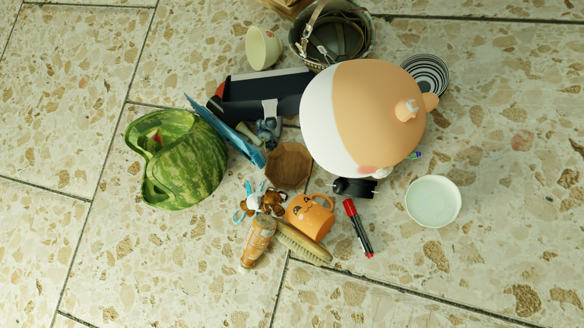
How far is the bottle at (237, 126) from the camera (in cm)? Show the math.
Opposite edges: (210, 98), (258, 146)
True span parallel to the image plane ≈ 18.6 cm
Span in pixels = √((258 − 210)² + (146 − 98)²) = 68 px
Focal length ≈ 420 px
Depth = focal length × true span / span in pixels = 420 × 18.6 / 68 = 114.9 cm
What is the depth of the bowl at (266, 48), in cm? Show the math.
Opposite edges: (259, 27), (259, 71)
True span parallel to the image plane ≈ 12.2 cm
Span in pixels = 71 − 27 = 44 px
Depth = focal length × true span / span in pixels = 420 × 12.2 / 44 = 116.5 cm
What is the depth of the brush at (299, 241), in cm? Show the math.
Opposite edges: (273, 218), (332, 257)
True span parallel to the image plane ≈ 17.1 cm
Span in pixels = √((332 − 273)² + (257 − 218)²) = 71 px
Depth = focal length × true span / span in pixels = 420 × 17.1 / 71 = 101.2 cm
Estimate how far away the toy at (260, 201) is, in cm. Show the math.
Opposite edges: (240, 201), (286, 201)
True span parallel to the image plane ≈ 11.6 cm
Span in pixels = 286 − 240 = 46 px
Depth = focal length × true span / span in pixels = 420 × 11.6 / 46 = 105.9 cm
